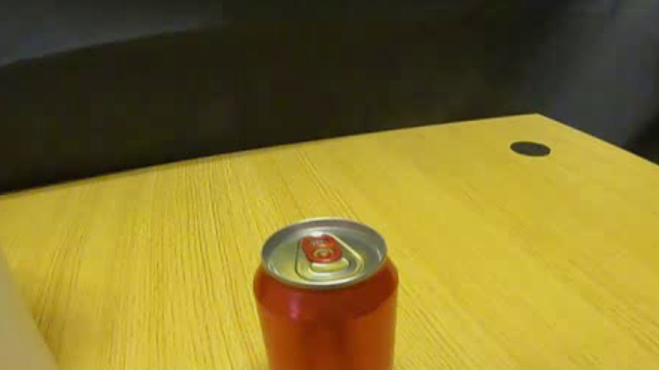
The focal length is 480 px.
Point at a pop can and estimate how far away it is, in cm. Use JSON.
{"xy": [328, 327], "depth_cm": 17.2}
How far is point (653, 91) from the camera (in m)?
0.672
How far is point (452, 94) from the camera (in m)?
0.582
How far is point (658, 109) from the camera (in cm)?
69.1
